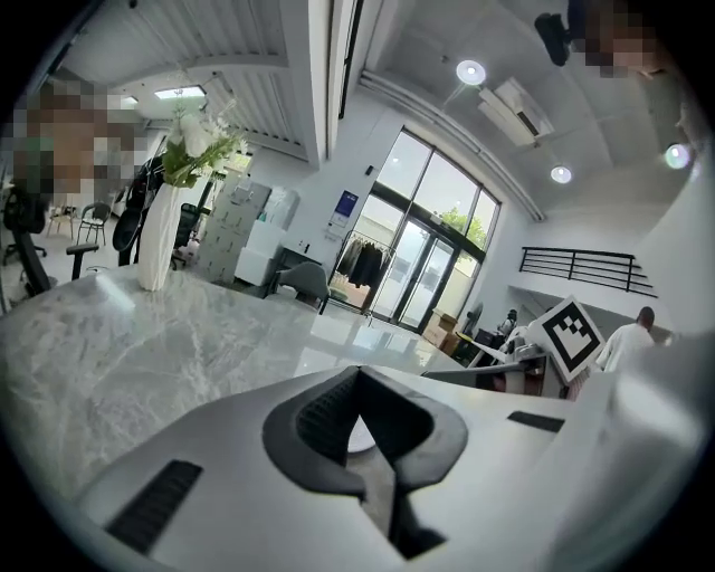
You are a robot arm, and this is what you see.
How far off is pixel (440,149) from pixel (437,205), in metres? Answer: 1.52 m
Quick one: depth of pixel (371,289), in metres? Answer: 3.73 m
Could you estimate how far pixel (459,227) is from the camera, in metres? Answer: 3.78 m
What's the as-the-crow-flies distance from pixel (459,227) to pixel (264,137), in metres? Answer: 4.83 m
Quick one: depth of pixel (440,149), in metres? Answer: 3.29 m
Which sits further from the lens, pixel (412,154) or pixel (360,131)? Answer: Pixel (412,154)
